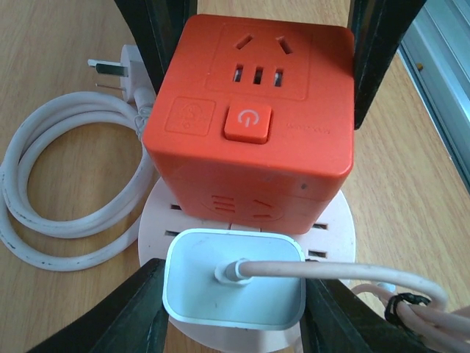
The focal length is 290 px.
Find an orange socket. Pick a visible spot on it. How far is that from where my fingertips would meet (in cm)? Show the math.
Where the fingertips would meet: at (234, 276), depth ≈ 9.5 cm
Orange socket: at (248, 132), depth ≈ 7.7 cm
Ahead = object depth - fingertip depth = 7.7 - 9.5 = -1.8 cm
Right of the fingertips ≈ 0.4 cm
Down from the fingertips ≈ -4.5 cm
Total distance = sqrt(ahead^2 + right^2 + down^2) = sqrt((-1.8)^2 + 0.4^2 + (-4.5)^2) = 4.9 cm
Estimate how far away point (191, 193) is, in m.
0.102
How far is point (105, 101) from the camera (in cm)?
18.2
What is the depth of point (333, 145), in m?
0.076
